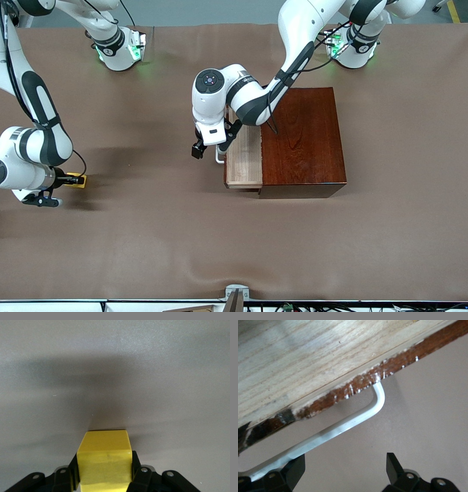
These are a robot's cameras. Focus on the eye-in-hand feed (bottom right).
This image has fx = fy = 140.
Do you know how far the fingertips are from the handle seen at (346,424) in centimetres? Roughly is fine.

That's about 6 centimeters.

